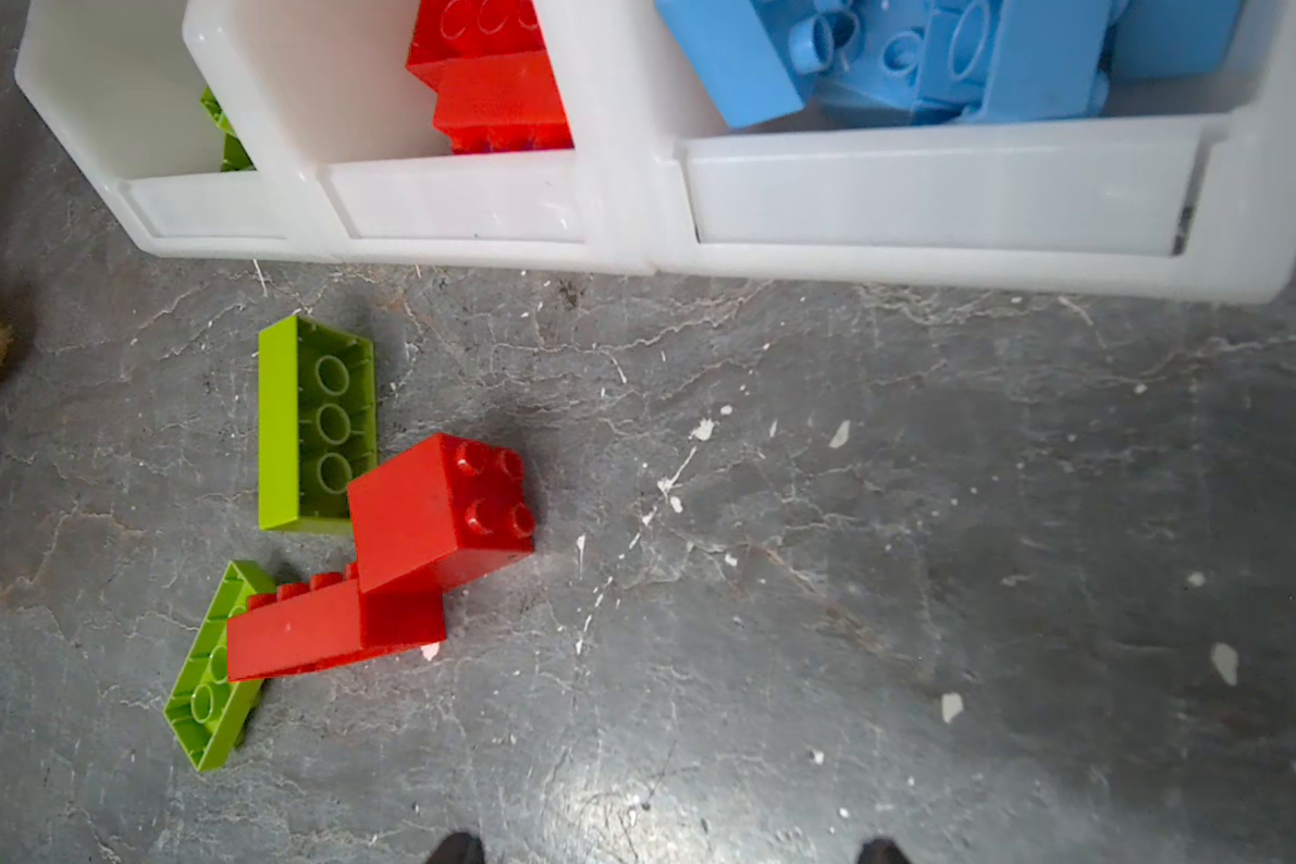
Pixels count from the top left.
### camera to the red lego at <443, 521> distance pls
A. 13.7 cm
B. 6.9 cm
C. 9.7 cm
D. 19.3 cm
D.

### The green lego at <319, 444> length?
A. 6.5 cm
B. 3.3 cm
A.

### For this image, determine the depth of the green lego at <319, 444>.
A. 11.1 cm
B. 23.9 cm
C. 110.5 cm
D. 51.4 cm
B.

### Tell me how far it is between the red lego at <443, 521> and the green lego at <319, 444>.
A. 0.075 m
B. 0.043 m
A.

